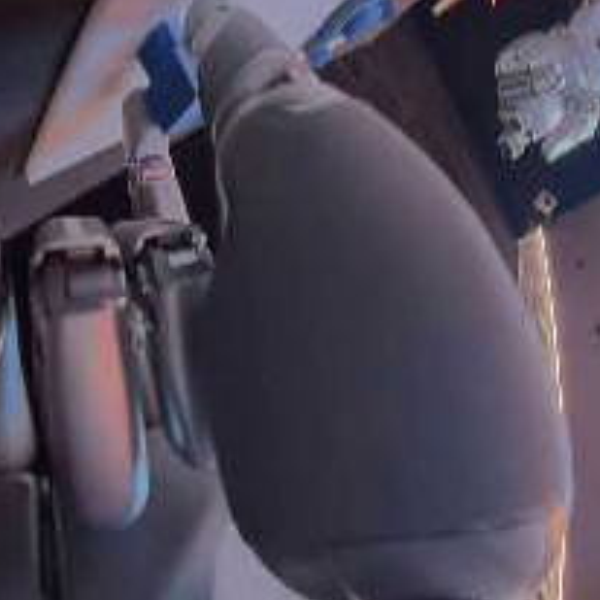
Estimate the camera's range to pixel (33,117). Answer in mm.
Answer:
Its depth is about 108 millimetres.
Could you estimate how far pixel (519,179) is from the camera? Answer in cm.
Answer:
The camera is 273.6 centimetres from pixel (519,179).
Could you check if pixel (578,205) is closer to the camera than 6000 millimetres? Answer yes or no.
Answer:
Yes.
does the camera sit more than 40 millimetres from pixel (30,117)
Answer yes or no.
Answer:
Yes.
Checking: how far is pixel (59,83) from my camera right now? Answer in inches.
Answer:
It's 3.9 inches away.
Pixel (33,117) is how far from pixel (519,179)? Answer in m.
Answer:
~3.249 metres
